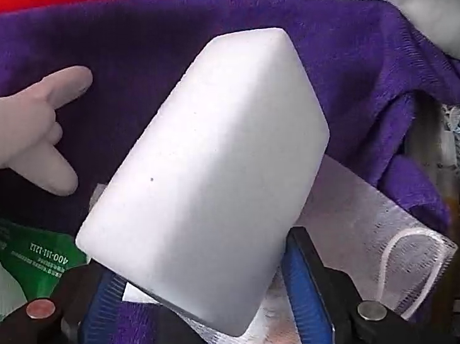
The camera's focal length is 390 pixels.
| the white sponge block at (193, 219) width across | 5.3 cm |
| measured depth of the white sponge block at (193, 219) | 8.9 cm |
